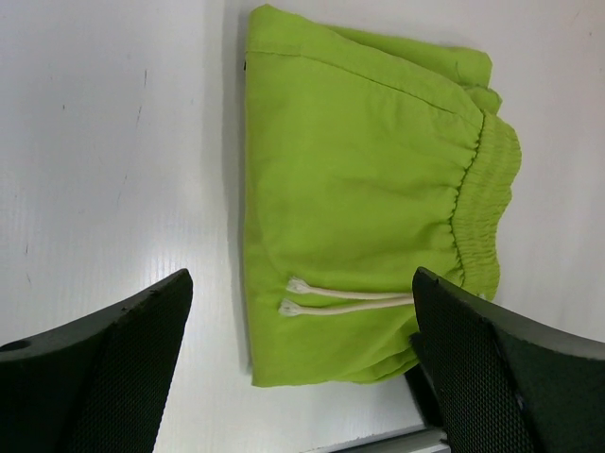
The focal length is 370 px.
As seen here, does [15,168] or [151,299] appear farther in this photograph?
[15,168]

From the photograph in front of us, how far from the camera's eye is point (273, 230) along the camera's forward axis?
25.0 cm

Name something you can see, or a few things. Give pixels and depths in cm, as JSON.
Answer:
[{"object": "green shorts", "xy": [359, 189], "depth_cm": 28.7}]

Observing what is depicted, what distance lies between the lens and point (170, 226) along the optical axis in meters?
0.272

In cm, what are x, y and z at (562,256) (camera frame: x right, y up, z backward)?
(30.4, -4.8, -47.0)

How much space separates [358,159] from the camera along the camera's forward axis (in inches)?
11.20

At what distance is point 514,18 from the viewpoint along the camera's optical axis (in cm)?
37.7

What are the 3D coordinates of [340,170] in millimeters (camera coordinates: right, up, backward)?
(18, 35, -277)

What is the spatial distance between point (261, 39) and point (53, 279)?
20.8 centimetres

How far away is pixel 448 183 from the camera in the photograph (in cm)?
32.1

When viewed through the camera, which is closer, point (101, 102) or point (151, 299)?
point (151, 299)

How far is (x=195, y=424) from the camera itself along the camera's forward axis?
12.06 inches

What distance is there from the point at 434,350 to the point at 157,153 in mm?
221

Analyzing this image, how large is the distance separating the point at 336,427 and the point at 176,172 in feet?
0.935

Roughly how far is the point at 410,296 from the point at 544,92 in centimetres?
27.9

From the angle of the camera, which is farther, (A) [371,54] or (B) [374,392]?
(B) [374,392]

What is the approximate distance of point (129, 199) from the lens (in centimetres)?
25.8

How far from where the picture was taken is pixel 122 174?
0.832 ft
